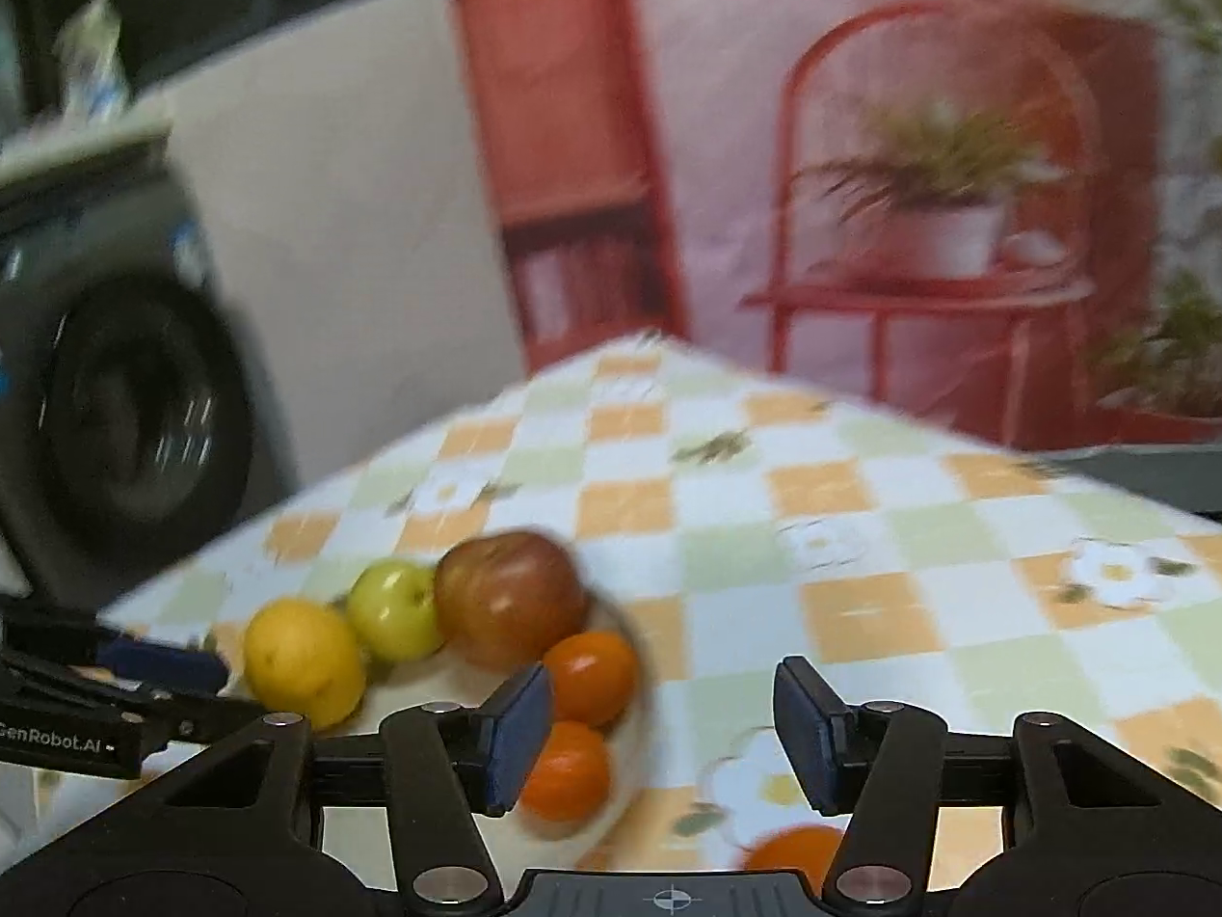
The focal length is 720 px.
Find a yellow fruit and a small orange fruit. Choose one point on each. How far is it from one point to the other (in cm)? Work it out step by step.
Yellow fruit: at (303, 664), depth ≈ 25.5 cm
Small orange fruit: at (592, 668), depth ≈ 26.0 cm
Offset across the image ≈ 11.7 cm
Depth offset = 26.0 - 25.5 = 0.5 cm
Distance = sqrt(offset across the image^2 + depth offset^2) = sqrt(11.7^2 + 0.5^2) = 11.7 cm
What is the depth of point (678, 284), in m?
0.81
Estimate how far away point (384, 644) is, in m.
0.29
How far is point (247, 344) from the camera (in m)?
1.17
